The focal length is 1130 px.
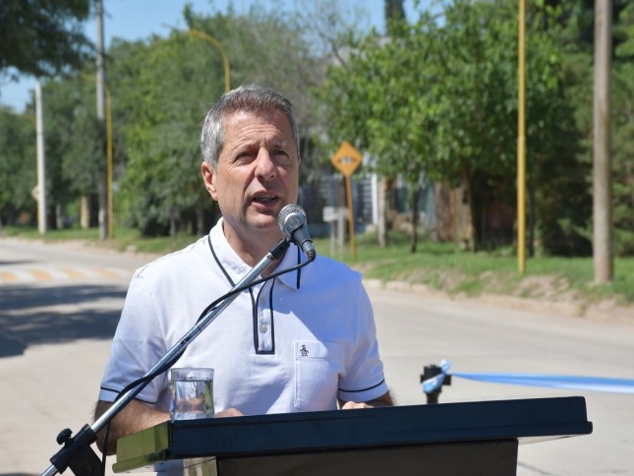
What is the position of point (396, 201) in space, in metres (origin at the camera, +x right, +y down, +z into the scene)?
(3.22, -1.49, 45.69)

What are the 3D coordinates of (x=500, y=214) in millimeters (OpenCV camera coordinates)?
(5947, -748, 36666)

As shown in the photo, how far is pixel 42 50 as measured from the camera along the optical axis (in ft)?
59.6

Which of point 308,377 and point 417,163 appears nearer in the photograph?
point 308,377

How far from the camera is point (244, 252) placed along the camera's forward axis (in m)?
3.00

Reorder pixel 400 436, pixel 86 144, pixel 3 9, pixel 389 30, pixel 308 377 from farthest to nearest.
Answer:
pixel 86 144
pixel 389 30
pixel 3 9
pixel 308 377
pixel 400 436

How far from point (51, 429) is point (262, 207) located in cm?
642

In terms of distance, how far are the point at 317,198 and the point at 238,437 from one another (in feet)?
162

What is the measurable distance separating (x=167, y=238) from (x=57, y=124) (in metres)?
27.0

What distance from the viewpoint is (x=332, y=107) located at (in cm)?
3406

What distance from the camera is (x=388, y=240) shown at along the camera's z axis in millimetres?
38795

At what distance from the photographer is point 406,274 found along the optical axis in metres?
25.1

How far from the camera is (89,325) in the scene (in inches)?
676

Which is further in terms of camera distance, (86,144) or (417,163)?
(86,144)

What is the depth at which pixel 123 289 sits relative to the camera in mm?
24414

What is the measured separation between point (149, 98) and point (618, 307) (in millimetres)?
34489

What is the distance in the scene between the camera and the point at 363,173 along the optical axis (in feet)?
106

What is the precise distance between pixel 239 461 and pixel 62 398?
855 centimetres

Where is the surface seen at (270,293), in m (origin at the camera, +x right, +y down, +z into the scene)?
(-0.12, 0.14, 2.84)

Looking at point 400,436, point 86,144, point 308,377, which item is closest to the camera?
point 400,436

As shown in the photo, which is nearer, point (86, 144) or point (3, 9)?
point (3, 9)

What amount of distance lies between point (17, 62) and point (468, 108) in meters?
12.9

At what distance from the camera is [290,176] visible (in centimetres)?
294
